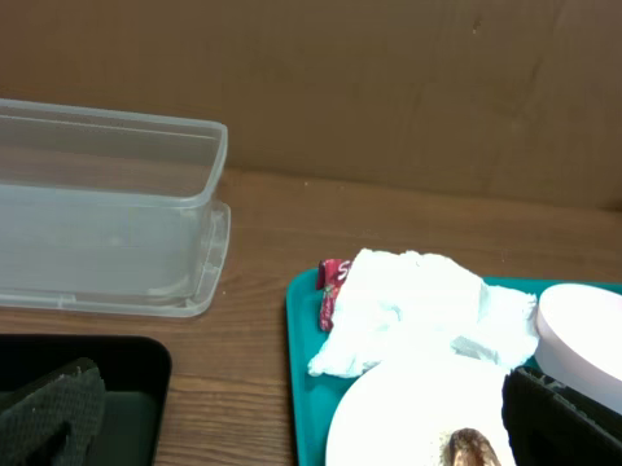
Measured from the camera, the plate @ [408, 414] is 10.6 inches away.
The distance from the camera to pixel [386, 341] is 12.4 inches.
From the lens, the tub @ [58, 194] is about 10.7 inches away.
